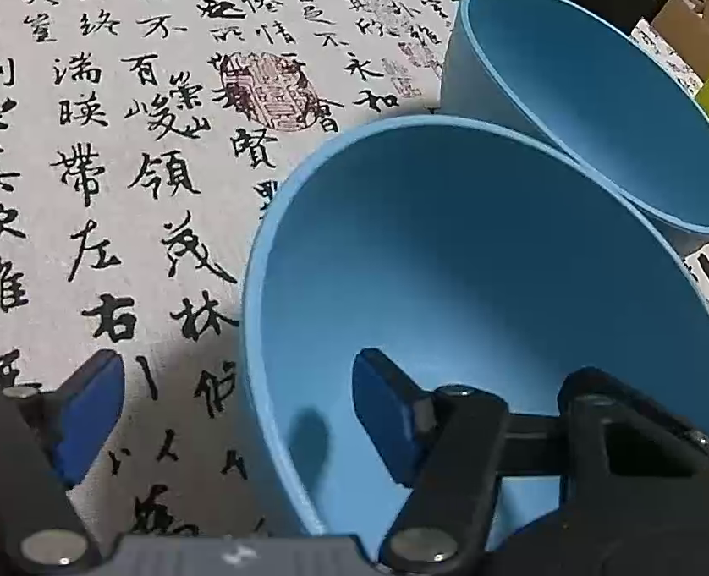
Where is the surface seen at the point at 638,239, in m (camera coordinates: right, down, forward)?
(0.093, -0.013, 0.190)

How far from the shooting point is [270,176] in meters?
0.245

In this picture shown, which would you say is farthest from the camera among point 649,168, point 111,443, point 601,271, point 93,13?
point 649,168

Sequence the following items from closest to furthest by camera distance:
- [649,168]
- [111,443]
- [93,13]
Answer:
[111,443] → [93,13] → [649,168]

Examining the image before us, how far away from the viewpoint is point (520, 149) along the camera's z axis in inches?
7.32

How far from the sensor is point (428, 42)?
0.356 metres

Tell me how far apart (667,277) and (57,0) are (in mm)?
289

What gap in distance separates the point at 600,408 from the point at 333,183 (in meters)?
0.088

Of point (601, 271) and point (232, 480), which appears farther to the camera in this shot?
point (601, 271)

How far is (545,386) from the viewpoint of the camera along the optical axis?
20.4 centimetres

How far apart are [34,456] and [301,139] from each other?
21.0 centimetres

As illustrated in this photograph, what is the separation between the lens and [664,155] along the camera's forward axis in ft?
0.964

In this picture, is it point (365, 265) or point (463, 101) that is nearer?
point (365, 265)

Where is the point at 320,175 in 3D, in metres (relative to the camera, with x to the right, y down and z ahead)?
(-0.008, -0.026, 0.148)

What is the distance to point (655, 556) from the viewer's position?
0.197 ft

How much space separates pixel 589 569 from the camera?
5.9 centimetres

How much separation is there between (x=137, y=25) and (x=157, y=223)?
4.76 inches

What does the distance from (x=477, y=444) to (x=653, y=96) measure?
27.3 cm

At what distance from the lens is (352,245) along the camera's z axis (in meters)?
0.178

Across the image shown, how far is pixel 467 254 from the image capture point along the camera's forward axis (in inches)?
7.73

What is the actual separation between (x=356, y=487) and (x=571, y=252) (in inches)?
3.90

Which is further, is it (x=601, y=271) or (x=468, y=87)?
(x=468, y=87)

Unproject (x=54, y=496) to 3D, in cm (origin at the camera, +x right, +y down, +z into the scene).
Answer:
(-3.5, 2.6, 6.8)
